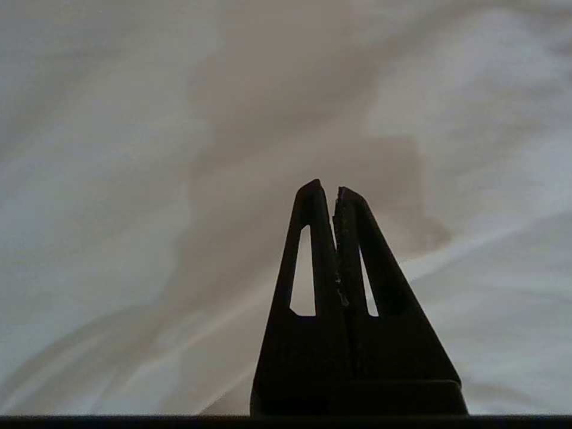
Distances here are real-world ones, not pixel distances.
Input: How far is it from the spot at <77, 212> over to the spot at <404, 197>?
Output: about 0.191 metres
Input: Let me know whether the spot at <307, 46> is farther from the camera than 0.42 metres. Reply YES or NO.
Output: NO
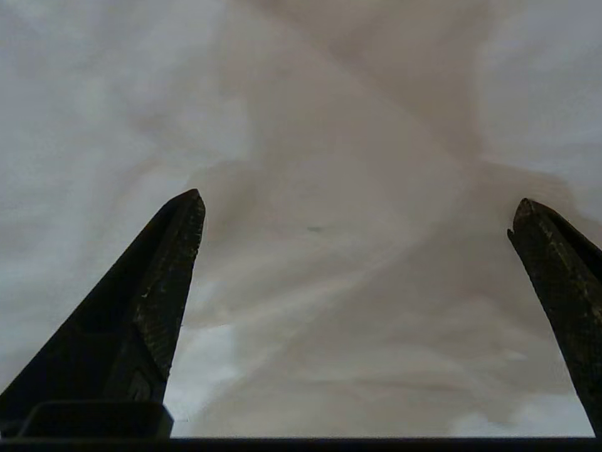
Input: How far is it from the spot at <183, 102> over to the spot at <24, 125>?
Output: about 0.065 metres
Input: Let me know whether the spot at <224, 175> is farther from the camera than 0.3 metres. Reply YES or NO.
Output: NO
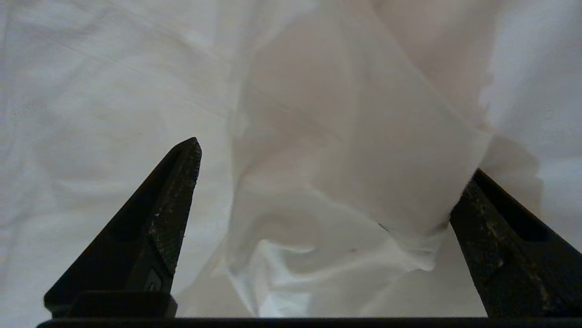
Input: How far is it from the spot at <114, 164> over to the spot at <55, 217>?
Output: about 0.059 metres
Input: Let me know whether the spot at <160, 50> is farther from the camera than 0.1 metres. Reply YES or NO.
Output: YES
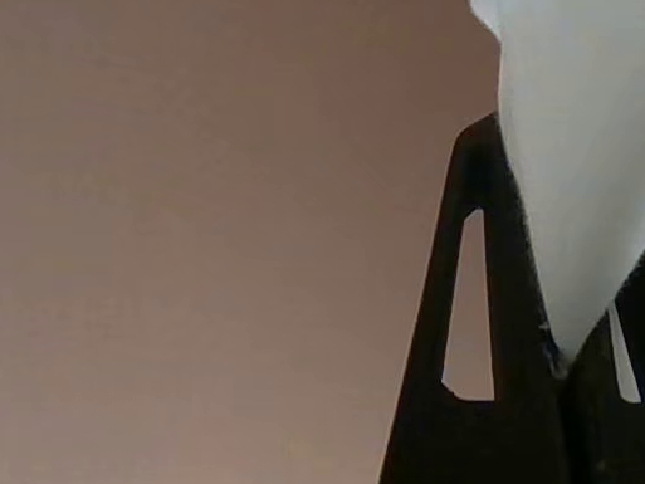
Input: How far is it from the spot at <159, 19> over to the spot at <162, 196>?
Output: about 0.228 metres
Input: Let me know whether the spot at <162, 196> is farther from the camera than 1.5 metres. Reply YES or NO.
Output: NO
